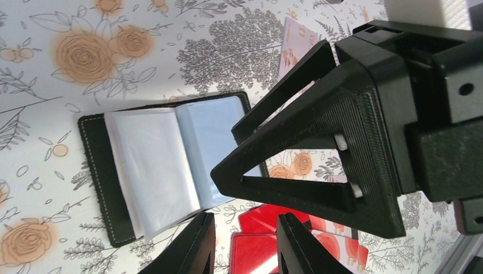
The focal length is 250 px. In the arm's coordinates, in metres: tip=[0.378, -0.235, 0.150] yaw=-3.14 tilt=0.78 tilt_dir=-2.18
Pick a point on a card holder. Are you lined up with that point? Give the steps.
Card holder: pixel (94, 136)
Where the gripper would land if lowered vertically: (169, 201)
Offset right in the picture ≈ -0.061 m
Offset up in the picture ≈ 0.052 m
Picture right, in the arm's axes = (cos(yaw), sin(yaw)) = (cos(-3.14), sin(-3.14)) = (-1.000, -0.002)
Picture up, in the arm's axes = (-sin(yaw), cos(yaw)) = (0.002, -1.000)
Move = offset right × picture right + offset up × picture up = -0.061 × (-1.000, -0.002) + 0.052 × (0.002, -1.000) = (0.061, -0.052) m
New position = tip + move = (0.378, -0.235) + (0.061, -0.052) = (0.439, -0.287) m
Length of the move = √(0.061² + (-0.052)²) = 0.080 m
Lined up (within 0.02 m)? 0.080 ≥ 0.02, so no
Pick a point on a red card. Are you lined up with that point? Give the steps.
Red card: pixel (257, 220)
Where the gripper would land if lowered vertically: (169, 201)
Offset right in the picture ≈ 0.091 m
Offset up in the picture ≈ -0.022 m
Picture right, in the arm's axes = (cos(yaw), sin(yaw)) = (cos(-3.14), sin(-3.14)) = (-1.000, -0.002)
Picture up, in the arm's axes = (-sin(yaw), cos(yaw)) = (0.002, -1.000)
Move = offset right × picture right + offset up × picture up = 0.091 × (-1.000, -0.002) + (-0.022) × (0.002, -1.000) = (-0.091, 0.022) m
New position = tip + move = (0.378, -0.235) + (-0.091, 0.022) = (0.287, -0.213) m
Length of the move = √((-0.091)² + 0.022²) = 0.094 m
Lined up (within 0.02 m)? 0.094 ≥ 0.02, so no
